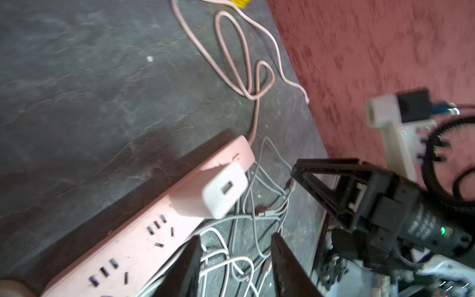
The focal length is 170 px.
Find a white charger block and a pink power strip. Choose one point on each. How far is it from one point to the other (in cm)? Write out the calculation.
White charger block: at (205, 198), depth ≈ 11.9 cm
Pink power strip: at (112, 270), depth ≈ 12.1 cm
Offset across the image ≈ 8.4 cm
Depth offset = 12.1 − 11.9 = 0.2 cm
Straight-line distance = √(offset across the image² + depth offset²) = √(8.4² + 0.2²) = 8.4 cm
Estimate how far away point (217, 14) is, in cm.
31.3
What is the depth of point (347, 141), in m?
0.598
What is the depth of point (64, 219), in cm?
12.9
